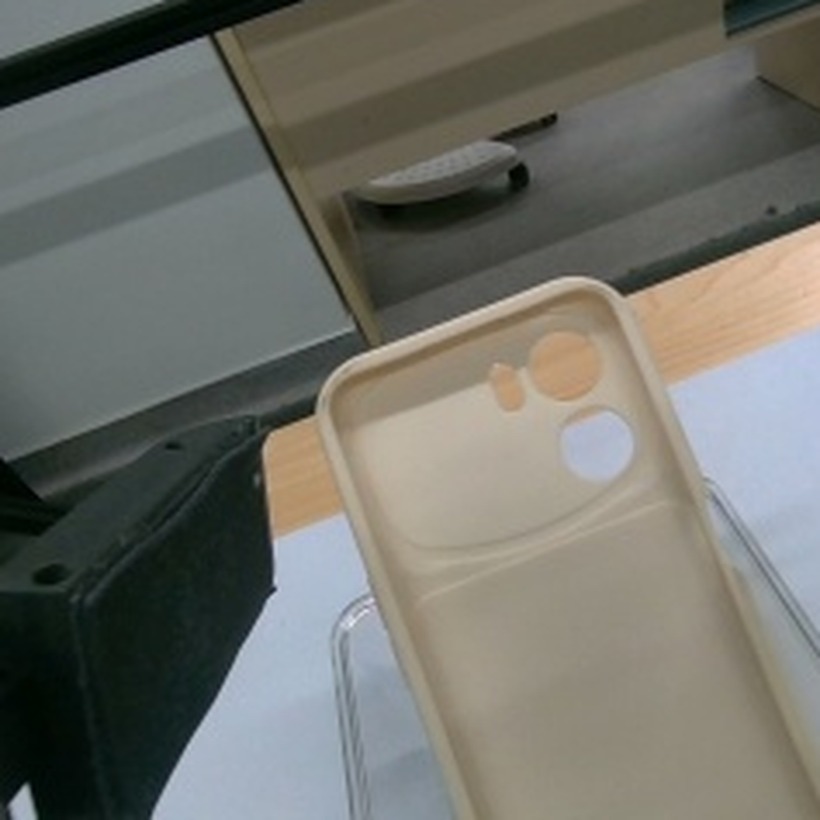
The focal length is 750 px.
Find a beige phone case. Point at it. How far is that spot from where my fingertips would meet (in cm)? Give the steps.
Where the fingertips would meet: at (578, 453), depth ~ 11.4 cm
Beige phone case: at (569, 621), depth ~ 18.1 cm
Forward = object depth - fingertip depth = 18.1 - 11.4 = 6.7 cm
Right of the fingertips ~ 0.4 cm
Down from the fingertips ~ 4.5 cm
Total distance = sqrt(forward**2 + right**2 + down**2) = sqrt(6.7**2 + 0.4**2 + 4.5**2) = 8.1 cm
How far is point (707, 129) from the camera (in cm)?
180.5
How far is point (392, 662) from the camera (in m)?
0.260
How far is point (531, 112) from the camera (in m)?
1.318
